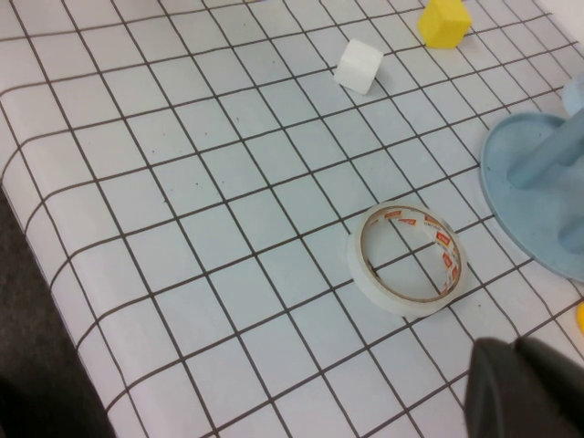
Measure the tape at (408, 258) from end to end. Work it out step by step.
Real span ≈ 9.4 cm
Opposite edges: (367, 211), (444, 307)
Span in pixels = √((444 − 367)² + (307 − 211)²) = 123 px
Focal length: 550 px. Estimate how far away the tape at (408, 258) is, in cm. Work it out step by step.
Distance = focal length × real span / span in pixels = 550 × 9.4 / 123 = 42.0 cm
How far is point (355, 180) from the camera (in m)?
0.470
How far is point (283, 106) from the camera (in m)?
0.488
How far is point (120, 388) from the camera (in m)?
0.352
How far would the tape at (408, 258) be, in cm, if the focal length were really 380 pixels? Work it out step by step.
Distance = focal length × real span / span in pixels = 380 × 9.4 / 123 = 29.0 cm
